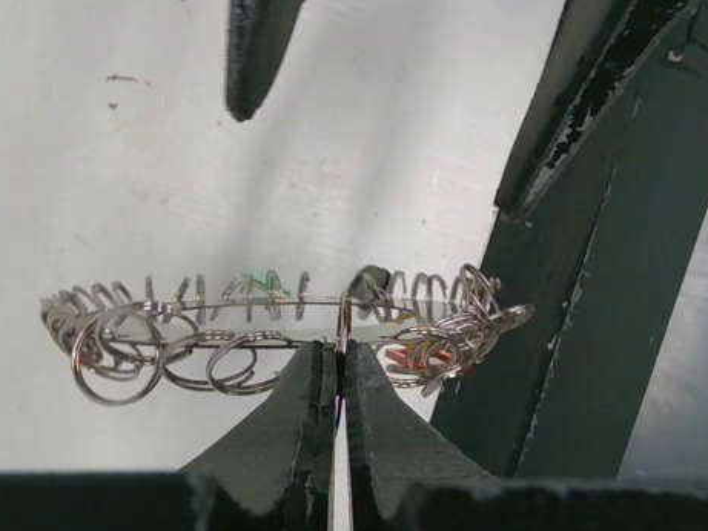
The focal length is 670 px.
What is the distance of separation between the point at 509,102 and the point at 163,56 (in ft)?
0.652

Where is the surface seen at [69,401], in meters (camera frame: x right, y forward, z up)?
(-0.158, 0.367, -0.076)

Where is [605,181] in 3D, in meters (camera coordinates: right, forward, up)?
(0.153, 0.407, 0.051)

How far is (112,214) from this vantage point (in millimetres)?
366

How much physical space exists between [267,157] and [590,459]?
0.881 ft

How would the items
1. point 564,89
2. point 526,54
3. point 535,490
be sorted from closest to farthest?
1. point 535,490
2. point 564,89
3. point 526,54

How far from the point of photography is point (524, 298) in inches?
15.83

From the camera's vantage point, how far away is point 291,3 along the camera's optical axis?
113mm

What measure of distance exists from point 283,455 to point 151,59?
0.330 m

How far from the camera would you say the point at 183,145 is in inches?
14.54

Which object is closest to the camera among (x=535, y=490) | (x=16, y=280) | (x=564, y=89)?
(x=535, y=490)

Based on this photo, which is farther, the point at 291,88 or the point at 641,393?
the point at 641,393

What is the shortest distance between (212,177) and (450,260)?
0.475 feet

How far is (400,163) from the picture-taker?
0.387 m

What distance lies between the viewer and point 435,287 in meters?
0.394

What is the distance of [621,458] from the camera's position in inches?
16.33

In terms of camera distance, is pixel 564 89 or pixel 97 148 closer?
pixel 564 89

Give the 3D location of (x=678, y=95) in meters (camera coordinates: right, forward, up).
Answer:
(0.199, 0.410, 0.104)

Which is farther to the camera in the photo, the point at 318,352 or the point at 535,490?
the point at 318,352

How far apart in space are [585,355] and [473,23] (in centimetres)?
21.0

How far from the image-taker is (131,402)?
365mm

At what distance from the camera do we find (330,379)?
11.7cm
